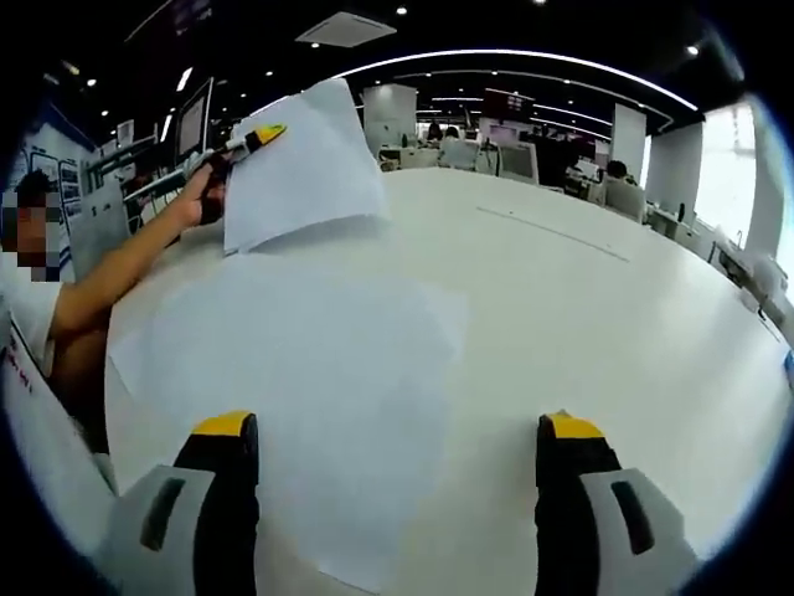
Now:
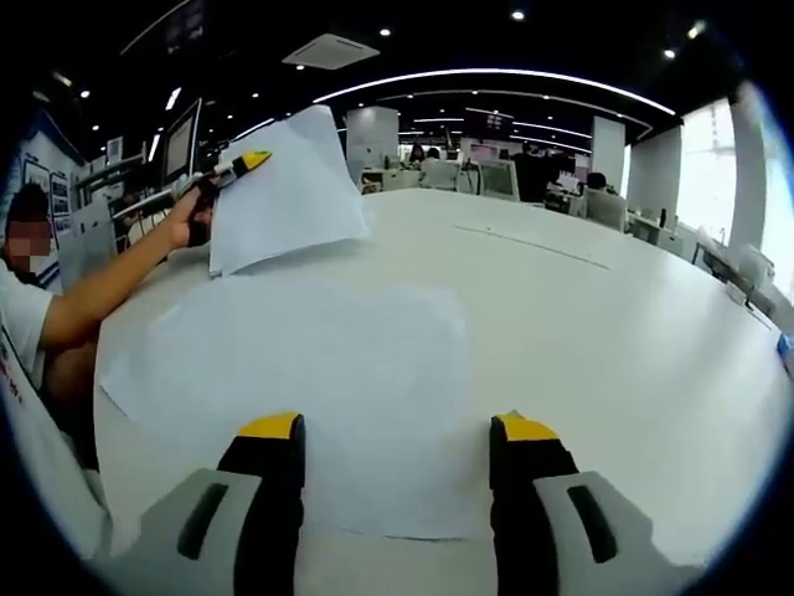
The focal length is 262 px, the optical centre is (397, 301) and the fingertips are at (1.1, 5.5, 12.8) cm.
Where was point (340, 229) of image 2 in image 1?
[358, 205]
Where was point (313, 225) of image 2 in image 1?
[328, 201]
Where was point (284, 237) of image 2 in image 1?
[300, 213]
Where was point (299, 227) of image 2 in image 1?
[314, 203]
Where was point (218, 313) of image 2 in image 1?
[231, 295]
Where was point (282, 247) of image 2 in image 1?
[297, 225]
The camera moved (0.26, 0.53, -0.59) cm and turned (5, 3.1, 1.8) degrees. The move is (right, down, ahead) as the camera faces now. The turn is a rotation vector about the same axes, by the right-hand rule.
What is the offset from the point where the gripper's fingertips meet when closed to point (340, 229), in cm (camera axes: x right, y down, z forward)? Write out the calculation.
Same point in image 1: (358, 205)
Lens distortion: small
Without the rotation = (358, 205) rotated by (-5, -3.1, -1.8) degrees = (342, 231)
Parallax in x = 342 − 340 = 2 px, too small to triangulate
Estimated depth ≈ 31.8 cm
Right of the camera ≈ -7.2 cm
Down from the camera ≈ -9.2 cm
Offset = (right, down, depth) − fingertips = (-7.2, -9.2, 31.8) − (1.1, 5.5, 12.8) = (-8.3, -14.7, 19.0) cm
Between the fingers? no
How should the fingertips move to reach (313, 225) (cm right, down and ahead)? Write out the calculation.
Same point in image 1: (328, 201)
Lens distortion: small
Without the rotation = (328, 201) rotated by (-5, -3.1, -1.8) degrees = (312, 227)
Parallax in y = 227 − 225 = 2 px, too small to triangulate
Estimated depth ≈ 31.0 cm
Right of the camera ≈ -10.7 cm
Down from the camera ≈ -9.7 cm
Offset = (right, down, depth) − fingertips = (-10.7, -9.7, 31.0) − (1.1, 5.5, 12.8) = (-11.8, -15.2, 18.2) cm
Between the fingers? no
